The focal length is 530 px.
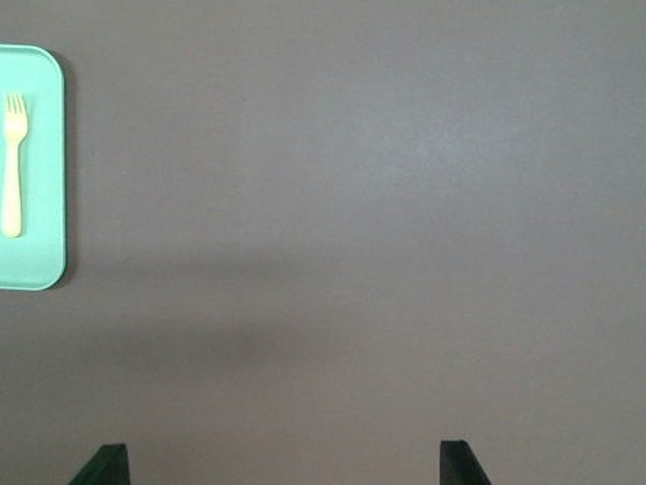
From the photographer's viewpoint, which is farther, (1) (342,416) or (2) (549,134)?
(1) (342,416)

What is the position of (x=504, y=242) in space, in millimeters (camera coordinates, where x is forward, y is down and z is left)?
(584, 0, -201)

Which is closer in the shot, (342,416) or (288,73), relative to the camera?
(288,73)

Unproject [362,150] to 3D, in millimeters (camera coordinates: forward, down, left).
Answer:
(577, -99, -43)

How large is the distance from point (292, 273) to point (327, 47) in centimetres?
24.7

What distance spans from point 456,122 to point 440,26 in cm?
10.1

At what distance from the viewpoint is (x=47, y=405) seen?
0.613 metres

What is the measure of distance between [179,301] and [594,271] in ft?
1.530

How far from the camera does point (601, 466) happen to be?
1.999ft

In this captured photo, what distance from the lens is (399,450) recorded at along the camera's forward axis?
24.06 inches

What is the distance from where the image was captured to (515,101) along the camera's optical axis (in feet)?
1.865

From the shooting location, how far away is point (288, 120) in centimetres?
57.5

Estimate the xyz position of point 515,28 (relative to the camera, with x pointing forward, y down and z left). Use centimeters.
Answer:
(56.1, -22.6, -20.3)

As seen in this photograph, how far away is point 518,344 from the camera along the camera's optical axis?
596 mm

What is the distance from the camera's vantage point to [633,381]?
598 mm

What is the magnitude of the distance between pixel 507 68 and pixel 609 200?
182 mm

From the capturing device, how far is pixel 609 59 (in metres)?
0.562

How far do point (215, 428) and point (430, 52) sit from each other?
19.12 inches

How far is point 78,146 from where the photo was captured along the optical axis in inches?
22.89

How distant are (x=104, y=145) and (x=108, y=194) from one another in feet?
0.176
